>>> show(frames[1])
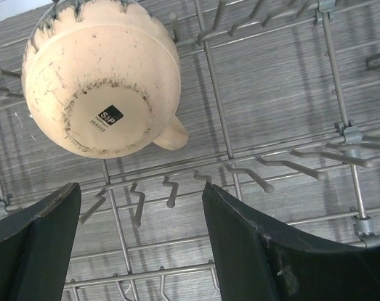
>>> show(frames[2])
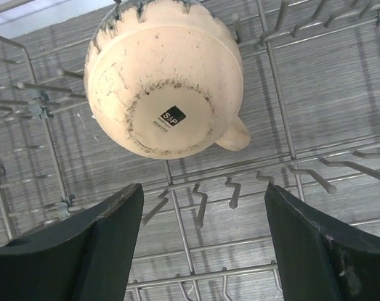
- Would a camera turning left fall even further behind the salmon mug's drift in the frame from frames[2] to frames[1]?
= no
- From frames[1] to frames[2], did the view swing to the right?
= no
